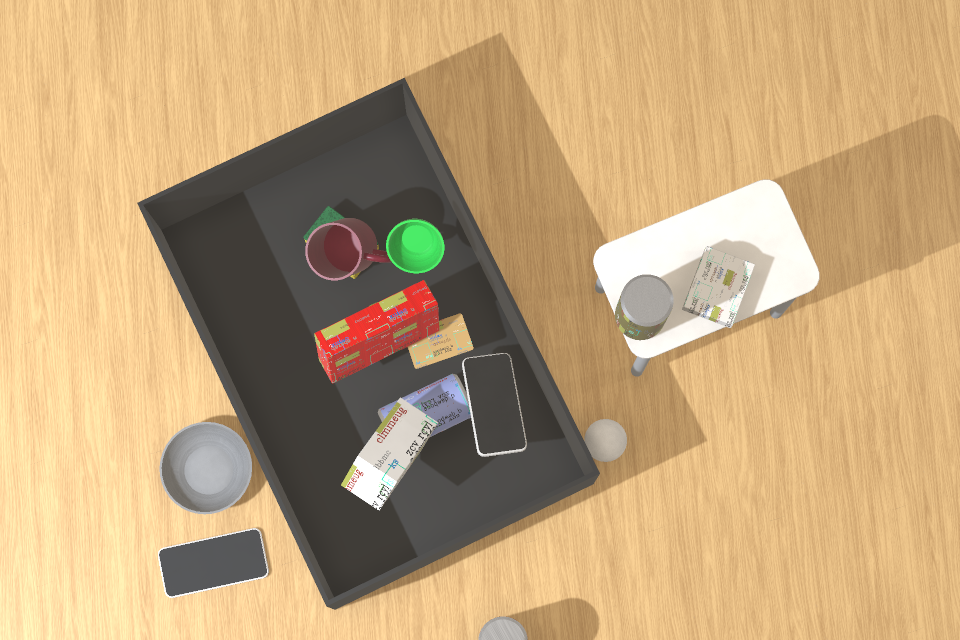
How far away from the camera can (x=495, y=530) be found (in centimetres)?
295.3

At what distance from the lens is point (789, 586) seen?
2973 millimetres

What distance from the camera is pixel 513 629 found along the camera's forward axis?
284.2 cm

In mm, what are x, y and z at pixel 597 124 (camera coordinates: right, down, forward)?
(169, -281, 3078)

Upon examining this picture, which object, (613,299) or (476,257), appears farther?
(476,257)

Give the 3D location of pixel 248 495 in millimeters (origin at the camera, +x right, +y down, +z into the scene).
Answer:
(-324, 246, 2993)

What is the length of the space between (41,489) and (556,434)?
0.72m

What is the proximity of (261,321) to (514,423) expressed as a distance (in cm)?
39.5

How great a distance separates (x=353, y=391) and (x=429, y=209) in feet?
0.93

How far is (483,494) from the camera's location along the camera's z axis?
117.72 inches

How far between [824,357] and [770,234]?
11.77 inches

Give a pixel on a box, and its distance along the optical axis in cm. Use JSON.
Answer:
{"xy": [389, 453], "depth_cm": 282.3}

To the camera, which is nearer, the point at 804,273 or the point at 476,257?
the point at 804,273

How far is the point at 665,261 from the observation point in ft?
9.16

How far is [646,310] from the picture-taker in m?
2.66

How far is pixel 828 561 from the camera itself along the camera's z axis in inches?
117.25

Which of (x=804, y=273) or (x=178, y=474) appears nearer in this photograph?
(x=804, y=273)

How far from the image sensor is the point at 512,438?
9.604 feet
